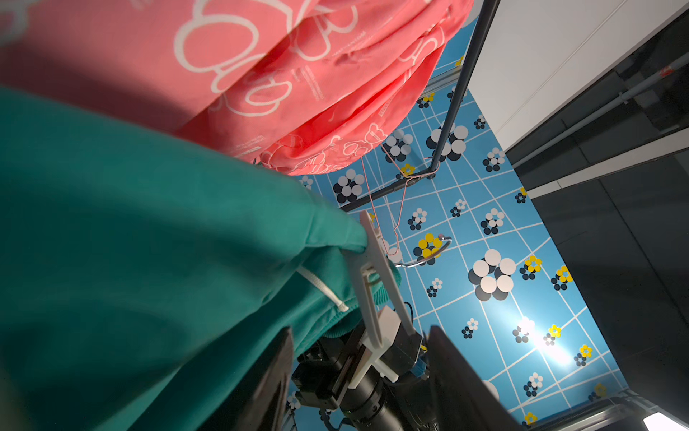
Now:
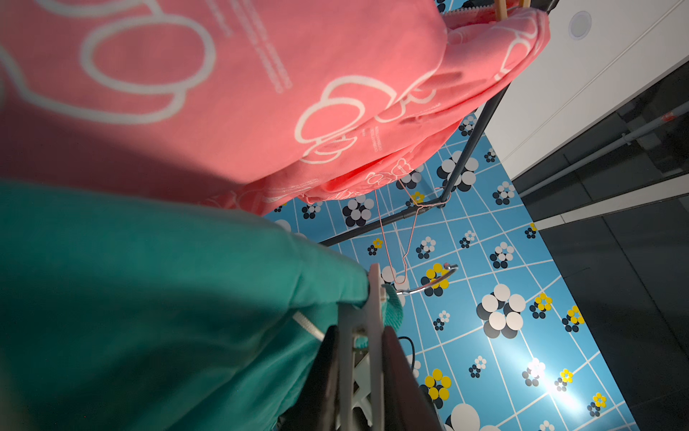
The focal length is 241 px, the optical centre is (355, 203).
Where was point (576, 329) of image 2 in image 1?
[564, 287]
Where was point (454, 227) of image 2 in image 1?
[445, 197]
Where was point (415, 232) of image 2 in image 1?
[405, 204]
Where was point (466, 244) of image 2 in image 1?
[457, 212]
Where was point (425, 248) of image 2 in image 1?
[417, 219]
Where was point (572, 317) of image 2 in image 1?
[561, 276]
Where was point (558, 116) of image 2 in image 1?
[554, 78]
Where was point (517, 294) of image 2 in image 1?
[507, 258]
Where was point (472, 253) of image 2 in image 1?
[463, 221]
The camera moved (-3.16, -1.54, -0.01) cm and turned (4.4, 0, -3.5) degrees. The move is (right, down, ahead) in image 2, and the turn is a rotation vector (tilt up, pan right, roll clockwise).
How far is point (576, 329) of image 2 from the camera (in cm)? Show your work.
Same point in image 1: (564, 287)
Lens distortion: small
Corrected for the turn = (564, 287) rotated by (-4.4, 0, 3.5) degrees = (565, 322)
Shift in x = 565 - 576 = -11 px
Pixels from centre = 565 - 355 = 210 px
Depth = (focal length * move right - pixels from centre * move ahead) / shift = (241 * (-3.16) - 210 * (-0.01)) / (-11) = (-761.56 - (-2.1)) / (-11) = -759.46 / (-11) = 69.0 cm
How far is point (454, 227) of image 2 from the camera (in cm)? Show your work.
Same point in image 1: (445, 197)
Lens distortion: small
Corrected for the turn = (445, 197) rotated by (-4.4, 0, 3.5) degrees = (445, 221)
Shift in x = 445 - 454 = -9 px, too small to triangulate
Depth ≈ 79.8 cm
